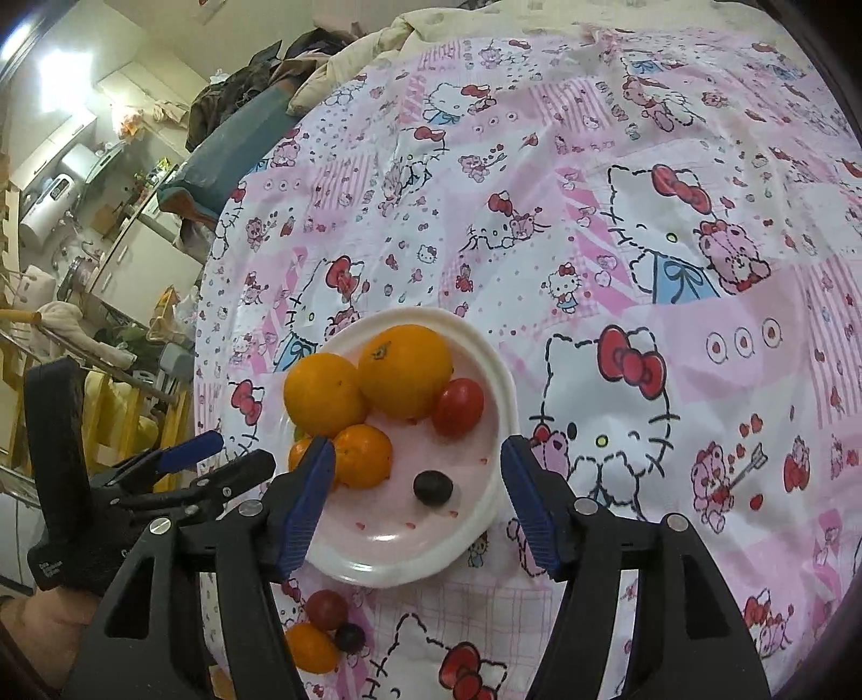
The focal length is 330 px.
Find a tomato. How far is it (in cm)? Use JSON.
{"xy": [459, 407], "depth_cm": 19.1}
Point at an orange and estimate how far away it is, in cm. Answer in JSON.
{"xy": [405, 368], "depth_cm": 19.6}
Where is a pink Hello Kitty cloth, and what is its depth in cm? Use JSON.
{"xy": [641, 210], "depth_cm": 18.7}
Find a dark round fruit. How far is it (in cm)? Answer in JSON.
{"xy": [432, 487], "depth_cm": 18.8}
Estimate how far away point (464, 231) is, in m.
0.268
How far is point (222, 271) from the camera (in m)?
0.408
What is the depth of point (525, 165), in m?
0.251
